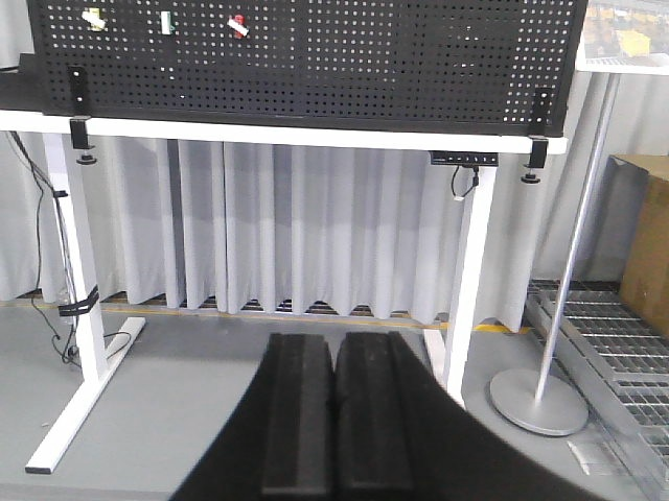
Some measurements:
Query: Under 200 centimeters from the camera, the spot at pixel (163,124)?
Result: Yep
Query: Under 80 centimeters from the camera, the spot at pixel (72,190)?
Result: Nope
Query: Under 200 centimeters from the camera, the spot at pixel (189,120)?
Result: Yep
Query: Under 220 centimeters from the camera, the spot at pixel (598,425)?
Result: Yep
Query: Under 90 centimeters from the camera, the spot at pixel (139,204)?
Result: Nope
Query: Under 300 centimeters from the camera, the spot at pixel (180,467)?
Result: Yep
